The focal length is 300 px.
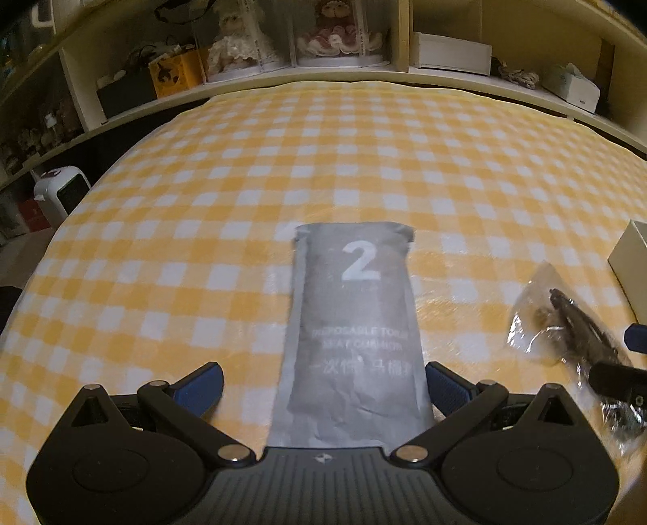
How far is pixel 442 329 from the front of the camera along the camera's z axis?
16.7 cm

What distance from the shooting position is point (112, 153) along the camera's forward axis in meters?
0.547

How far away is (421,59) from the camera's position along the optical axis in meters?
0.429

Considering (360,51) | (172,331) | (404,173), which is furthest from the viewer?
(360,51)

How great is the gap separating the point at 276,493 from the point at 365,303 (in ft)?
0.417

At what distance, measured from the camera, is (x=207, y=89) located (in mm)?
449

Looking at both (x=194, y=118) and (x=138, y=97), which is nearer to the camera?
(x=194, y=118)

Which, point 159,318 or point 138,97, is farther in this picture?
point 138,97

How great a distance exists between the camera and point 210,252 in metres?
0.204

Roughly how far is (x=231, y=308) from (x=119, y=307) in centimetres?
8.8

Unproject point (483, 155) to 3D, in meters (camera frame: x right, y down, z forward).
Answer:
(0.179, -0.154, 0.275)

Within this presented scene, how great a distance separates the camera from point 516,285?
18.3 cm

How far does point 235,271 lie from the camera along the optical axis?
0.194 m

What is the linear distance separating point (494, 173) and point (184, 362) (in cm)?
32.0

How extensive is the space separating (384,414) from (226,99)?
52.0cm

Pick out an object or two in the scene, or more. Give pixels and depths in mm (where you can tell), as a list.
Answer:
- grey foil packet (356, 323): 160 mm
- yellow-and-white checked blanket (282, 169): 258 mm
- white box (626, 258)

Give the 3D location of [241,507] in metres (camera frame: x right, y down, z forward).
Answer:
(-0.015, 0.039, 0.043)

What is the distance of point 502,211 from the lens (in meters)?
0.224
